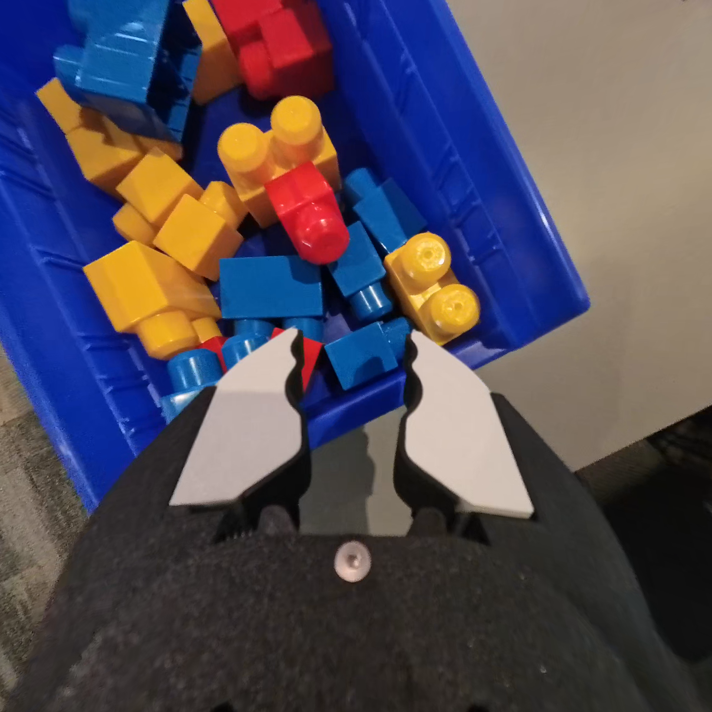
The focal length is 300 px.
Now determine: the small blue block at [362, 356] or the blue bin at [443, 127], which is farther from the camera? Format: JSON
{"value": "small blue block"}

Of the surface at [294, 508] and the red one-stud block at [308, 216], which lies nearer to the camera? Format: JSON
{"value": "red one-stud block at [308, 216]"}

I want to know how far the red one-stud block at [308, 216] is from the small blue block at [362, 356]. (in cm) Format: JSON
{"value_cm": 8.3}

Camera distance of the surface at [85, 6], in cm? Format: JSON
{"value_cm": 15.5}

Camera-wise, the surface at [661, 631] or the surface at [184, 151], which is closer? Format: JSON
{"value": "surface at [184, 151]"}

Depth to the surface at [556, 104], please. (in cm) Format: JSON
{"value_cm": 21.4}

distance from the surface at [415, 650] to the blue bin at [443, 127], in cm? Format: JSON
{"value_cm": 18.0}

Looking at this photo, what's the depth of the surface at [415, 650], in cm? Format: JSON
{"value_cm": 4.1}

